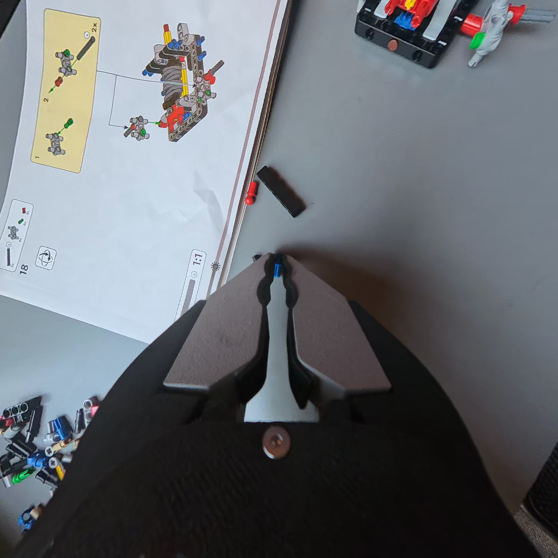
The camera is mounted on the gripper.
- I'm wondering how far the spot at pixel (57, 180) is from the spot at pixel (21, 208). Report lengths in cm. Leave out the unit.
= 3.9
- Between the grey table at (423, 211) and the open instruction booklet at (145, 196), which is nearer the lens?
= grey table
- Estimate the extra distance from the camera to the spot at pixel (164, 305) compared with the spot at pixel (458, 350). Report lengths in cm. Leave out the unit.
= 2.6
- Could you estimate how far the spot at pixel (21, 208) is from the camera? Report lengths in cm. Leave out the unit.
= 18.4
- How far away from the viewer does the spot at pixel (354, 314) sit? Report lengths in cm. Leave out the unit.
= 8.8
